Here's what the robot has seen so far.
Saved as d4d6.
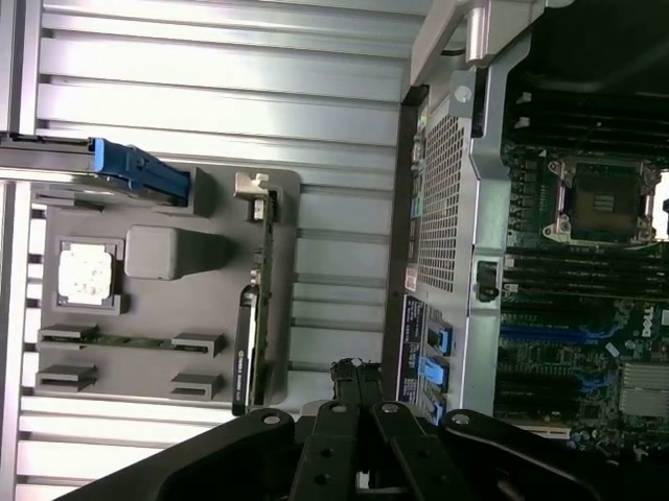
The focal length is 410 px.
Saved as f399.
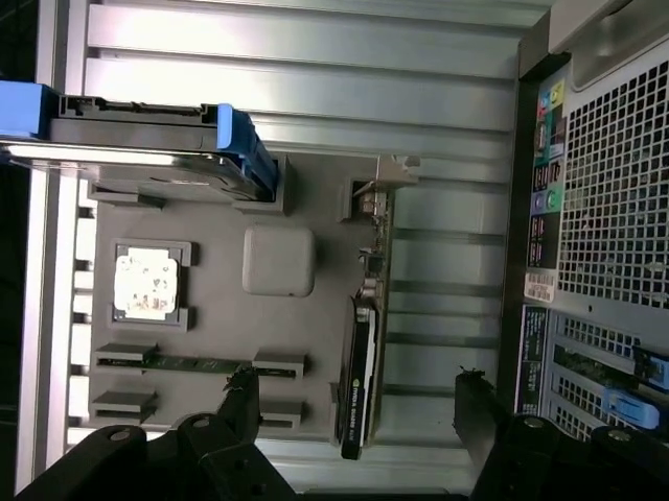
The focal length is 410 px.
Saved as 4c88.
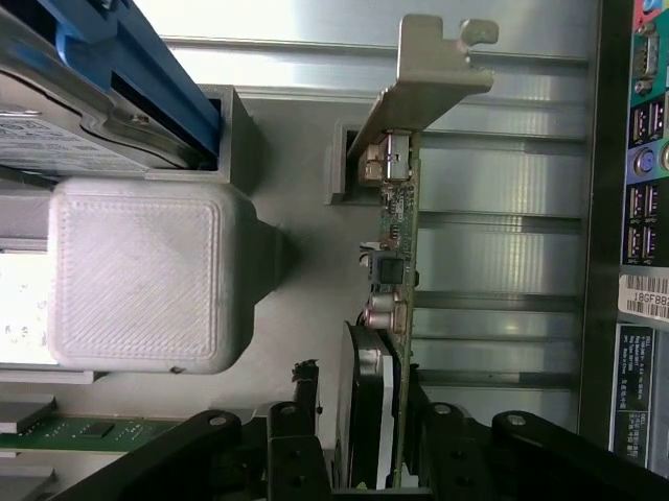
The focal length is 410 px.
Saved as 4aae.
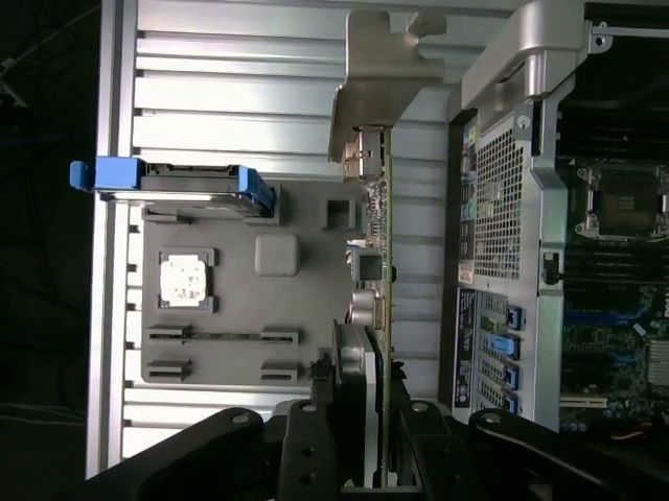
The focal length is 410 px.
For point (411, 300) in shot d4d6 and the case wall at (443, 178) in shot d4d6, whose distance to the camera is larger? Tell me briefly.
Point (411, 300) in shot d4d6 is further away.
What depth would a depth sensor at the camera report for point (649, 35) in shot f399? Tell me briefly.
It's about 20.1 centimeters away.
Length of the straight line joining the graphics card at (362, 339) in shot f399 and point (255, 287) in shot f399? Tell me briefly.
Around 8.8 centimeters.
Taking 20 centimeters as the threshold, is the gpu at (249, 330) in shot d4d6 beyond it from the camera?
Yes.
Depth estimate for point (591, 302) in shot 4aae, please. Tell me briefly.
40.5 centimeters, roughly.
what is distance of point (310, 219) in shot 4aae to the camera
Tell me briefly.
41.5 centimeters or so.
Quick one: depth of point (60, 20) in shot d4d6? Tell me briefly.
Around 36.1 centimeters.
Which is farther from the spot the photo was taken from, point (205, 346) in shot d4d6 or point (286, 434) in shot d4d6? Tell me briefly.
Point (205, 346) in shot d4d6 is deeper.
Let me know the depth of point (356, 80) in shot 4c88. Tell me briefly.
Approximately 20.1 centimeters.
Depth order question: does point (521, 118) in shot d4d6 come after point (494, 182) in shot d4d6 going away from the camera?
Yes.
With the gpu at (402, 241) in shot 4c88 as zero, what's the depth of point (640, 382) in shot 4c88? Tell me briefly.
6.3 centimeters more distance.
